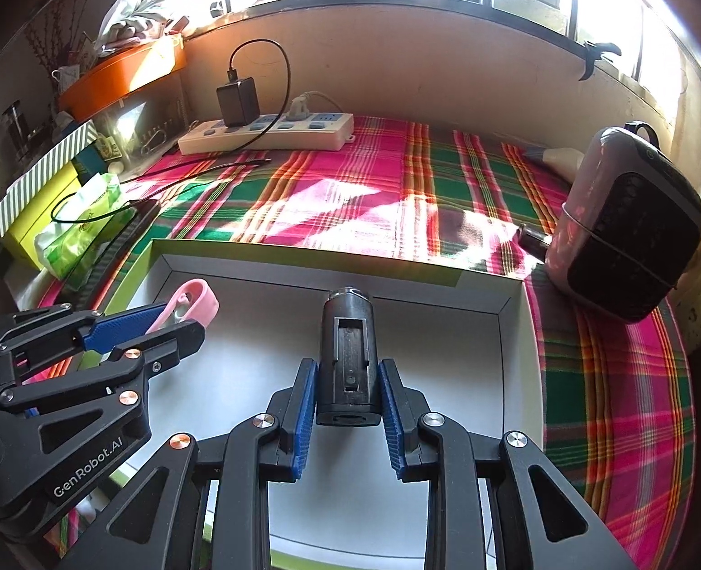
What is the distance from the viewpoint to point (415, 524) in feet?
0.297

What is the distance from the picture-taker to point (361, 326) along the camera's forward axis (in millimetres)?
121

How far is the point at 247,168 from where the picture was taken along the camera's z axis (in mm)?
278

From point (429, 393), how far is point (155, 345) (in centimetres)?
13.4

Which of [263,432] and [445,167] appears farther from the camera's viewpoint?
[445,167]

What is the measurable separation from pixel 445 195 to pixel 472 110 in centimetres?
22.4

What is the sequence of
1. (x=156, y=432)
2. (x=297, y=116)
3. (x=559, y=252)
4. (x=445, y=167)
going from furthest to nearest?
1. (x=297, y=116)
2. (x=445, y=167)
3. (x=559, y=252)
4. (x=156, y=432)

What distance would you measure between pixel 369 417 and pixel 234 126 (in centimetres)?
38.1

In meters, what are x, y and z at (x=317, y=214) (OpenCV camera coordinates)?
(-0.027, -0.057, 0.219)

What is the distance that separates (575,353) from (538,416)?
0.291ft

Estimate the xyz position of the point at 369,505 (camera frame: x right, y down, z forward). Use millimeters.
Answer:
(9, 101, 98)

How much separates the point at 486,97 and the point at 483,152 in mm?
106

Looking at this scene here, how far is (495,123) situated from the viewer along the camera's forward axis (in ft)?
1.092

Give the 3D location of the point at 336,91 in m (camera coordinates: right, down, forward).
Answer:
(-0.021, -0.308, 0.367)

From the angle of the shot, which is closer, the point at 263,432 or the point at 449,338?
the point at 263,432

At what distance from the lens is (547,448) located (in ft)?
0.347

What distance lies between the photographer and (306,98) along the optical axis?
30.4cm

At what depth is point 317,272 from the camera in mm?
157

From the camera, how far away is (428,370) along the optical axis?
13.8 cm

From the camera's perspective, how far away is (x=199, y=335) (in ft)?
0.414

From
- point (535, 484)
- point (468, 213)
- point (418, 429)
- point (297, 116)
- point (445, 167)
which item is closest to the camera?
point (535, 484)

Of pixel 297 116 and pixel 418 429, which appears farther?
pixel 297 116

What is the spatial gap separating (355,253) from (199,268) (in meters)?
0.113
